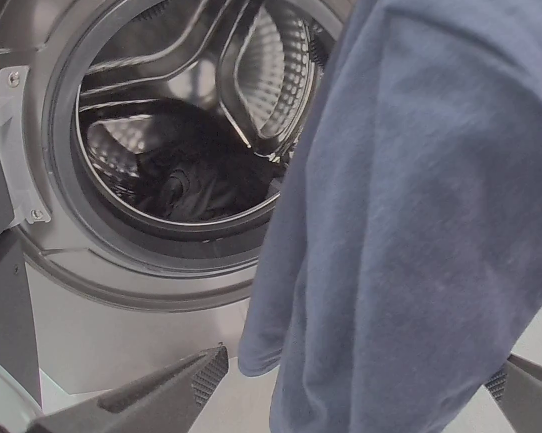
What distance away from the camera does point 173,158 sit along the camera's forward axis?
443 millimetres

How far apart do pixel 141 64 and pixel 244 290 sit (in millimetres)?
397

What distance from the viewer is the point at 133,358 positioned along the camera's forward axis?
0.379 meters

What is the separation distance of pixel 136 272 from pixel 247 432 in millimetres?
374

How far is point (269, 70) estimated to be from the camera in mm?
494

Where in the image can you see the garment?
(434,185)

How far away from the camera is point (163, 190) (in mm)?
413

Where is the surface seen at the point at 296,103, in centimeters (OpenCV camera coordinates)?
(4.9, -25.9, 56.6)

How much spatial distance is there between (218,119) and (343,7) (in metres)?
0.350

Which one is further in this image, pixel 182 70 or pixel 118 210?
pixel 182 70

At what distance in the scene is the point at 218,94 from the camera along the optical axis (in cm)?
46.8

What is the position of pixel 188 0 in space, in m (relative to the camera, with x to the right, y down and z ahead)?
(-0.154, -0.341, 0.350)

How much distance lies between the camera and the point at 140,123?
449 millimetres

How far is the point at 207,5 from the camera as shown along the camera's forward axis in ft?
1.196

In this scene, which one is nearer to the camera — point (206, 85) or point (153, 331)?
point (153, 331)

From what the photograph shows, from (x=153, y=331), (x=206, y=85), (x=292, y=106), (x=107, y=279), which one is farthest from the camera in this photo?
(x=292, y=106)

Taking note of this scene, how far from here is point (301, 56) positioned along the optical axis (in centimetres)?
49.5

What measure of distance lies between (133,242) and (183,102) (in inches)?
11.48
